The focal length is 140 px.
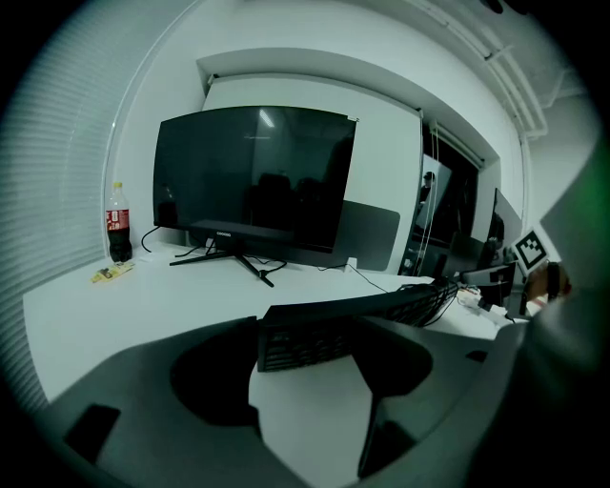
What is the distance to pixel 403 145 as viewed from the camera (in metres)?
0.604

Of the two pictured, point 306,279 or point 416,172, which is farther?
point 416,172

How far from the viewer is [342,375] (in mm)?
155

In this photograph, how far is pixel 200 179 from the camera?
33.4cm

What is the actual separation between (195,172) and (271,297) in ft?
1.310

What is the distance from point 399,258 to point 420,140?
72.5cm

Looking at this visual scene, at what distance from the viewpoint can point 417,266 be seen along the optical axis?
2.681ft

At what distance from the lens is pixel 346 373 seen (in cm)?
15.8

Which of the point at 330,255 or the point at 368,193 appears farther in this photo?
the point at 368,193

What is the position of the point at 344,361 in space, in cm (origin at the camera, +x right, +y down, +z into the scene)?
(6.2, 17.6, 17.7)

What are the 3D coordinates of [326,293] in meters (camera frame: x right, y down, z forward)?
(0.060, 0.126, 0.364)

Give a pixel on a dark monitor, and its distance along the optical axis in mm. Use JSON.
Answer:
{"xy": [253, 175], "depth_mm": 333}

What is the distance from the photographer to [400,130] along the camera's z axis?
1.914 feet

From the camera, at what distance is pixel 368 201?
0.672 metres

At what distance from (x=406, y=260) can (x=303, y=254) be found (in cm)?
71.0

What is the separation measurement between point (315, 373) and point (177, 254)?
1.809 ft

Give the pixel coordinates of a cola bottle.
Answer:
[118,224]

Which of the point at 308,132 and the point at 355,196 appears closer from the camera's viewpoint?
the point at 308,132

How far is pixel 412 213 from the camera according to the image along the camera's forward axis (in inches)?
27.18
